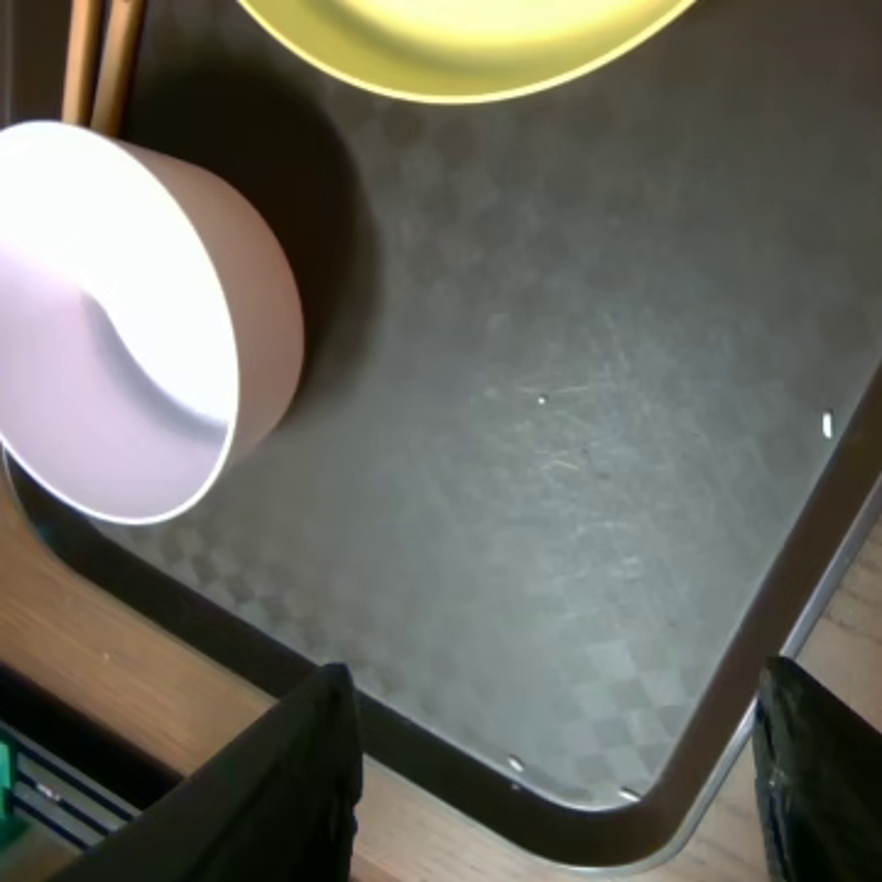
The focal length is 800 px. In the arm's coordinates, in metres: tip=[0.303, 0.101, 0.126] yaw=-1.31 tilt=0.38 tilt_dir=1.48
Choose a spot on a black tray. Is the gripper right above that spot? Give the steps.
Black tray: at (655, 270)
Where the gripper would land: (722, 427)
Offset right in the picture ≈ -0.020 m
Offset up in the picture ≈ 0.042 m
Picture right, in the arm's axes = (cos(yaw), sin(yaw)) = (cos(-1.31), sin(-1.31)) = (0.258, -0.966)
Picture up, in the arm's axes = (-sin(yaw), cos(yaw)) = (0.966, 0.258)
Move = offset right × picture right + offset up × picture up = -0.020 × (0.258, -0.966) + 0.042 × (0.966, 0.258) = (0.035, 0.030) m
Goal = tip + move = (0.303, 0.101) + (0.035, 0.030) = (0.338, 0.131) m
Distance to move = √(0.035² + 0.030²) = 0.046 m
Lined up (within 0.02 m)? 0.046 ≥ 0.02, so no
